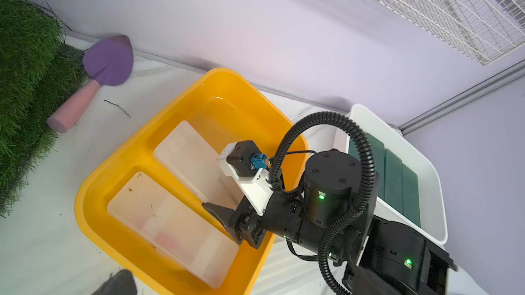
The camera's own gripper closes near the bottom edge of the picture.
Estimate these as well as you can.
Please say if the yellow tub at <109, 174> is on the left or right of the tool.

Left

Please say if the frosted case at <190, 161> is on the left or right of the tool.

Left

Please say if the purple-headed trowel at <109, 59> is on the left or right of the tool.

Left

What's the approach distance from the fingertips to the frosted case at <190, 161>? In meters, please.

Approximately 0.263 meters

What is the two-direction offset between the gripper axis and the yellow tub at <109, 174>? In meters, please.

Left: 0.187 meters; down: 0.065 meters

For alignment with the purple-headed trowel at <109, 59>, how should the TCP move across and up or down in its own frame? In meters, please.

Left: 0.249 meters; up: 0.056 meters

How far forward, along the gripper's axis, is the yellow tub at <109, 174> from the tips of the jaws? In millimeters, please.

Approximately 193 millimeters

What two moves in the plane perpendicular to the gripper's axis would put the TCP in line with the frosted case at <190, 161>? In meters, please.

Left: 0.096 meters; down: 0.084 meters

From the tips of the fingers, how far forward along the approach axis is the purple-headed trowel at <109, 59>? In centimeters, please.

Approximately 36.6 centimeters

